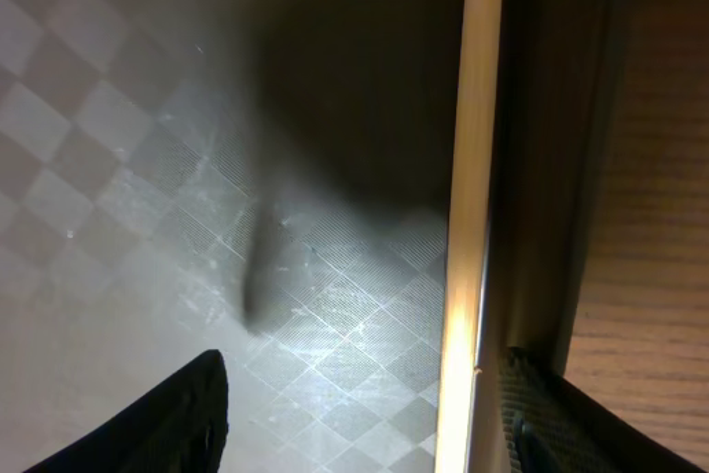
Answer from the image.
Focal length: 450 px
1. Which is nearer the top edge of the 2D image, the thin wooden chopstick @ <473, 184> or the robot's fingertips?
The thin wooden chopstick @ <473, 184> is nearer the top of the 2D image than the robot's fingertips.
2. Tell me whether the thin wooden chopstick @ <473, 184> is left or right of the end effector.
Compared with the jaws, the thin wooden chopstick @ <473, 184> is off to the right.
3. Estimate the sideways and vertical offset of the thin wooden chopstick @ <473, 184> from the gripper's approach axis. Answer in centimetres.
In the gripper's own frame, pointing the fingers straight at the thin wooden chopstick @ <473, 184> calls for a shift of 2.5 centimetres right and 4.0 centimetres up.
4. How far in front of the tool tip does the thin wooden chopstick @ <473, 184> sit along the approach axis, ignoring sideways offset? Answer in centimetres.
To be level with the thin wooden chopstick @ <473, 184>, the gripper must still advance 1.5 centimetres.
